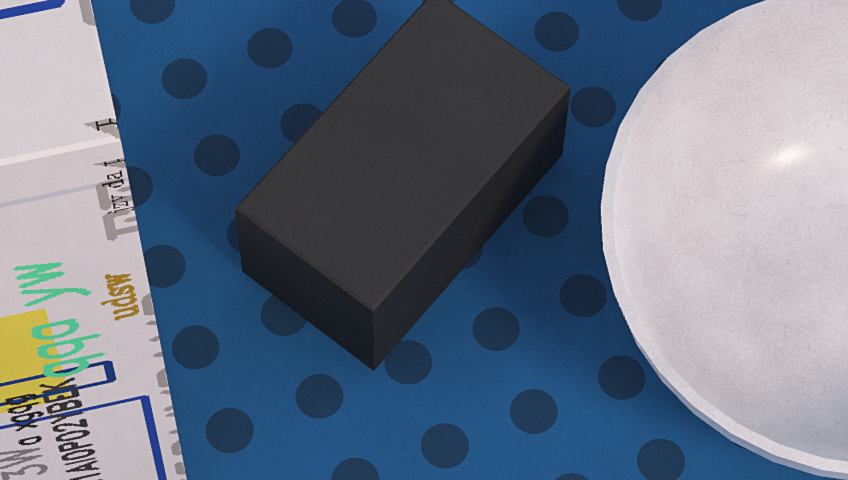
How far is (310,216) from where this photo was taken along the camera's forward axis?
2.386ft

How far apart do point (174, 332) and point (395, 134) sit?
0.080 m

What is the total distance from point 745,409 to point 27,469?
219 mm

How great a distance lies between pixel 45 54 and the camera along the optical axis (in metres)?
0.472

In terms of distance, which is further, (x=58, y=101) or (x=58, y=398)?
(x=58, y=398)

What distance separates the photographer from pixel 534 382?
0.755 m

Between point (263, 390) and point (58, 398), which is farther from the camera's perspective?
point (263, 390)

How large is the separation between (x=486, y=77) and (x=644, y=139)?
0.043 meters

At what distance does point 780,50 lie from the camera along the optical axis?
75.7 centimetres

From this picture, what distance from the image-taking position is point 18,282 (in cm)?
50.6

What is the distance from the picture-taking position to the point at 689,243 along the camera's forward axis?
2.493 ft

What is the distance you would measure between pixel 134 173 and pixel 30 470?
19.8cm

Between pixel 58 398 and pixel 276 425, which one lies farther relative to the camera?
pixel 276 425

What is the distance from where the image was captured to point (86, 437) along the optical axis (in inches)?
22.87

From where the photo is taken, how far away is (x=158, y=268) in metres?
0.767

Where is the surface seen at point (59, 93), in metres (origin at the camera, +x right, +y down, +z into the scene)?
(-0.059, -0.024, 0.469)

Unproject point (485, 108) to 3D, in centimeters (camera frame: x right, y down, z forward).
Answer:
(1.6, -3.3, 74.0)
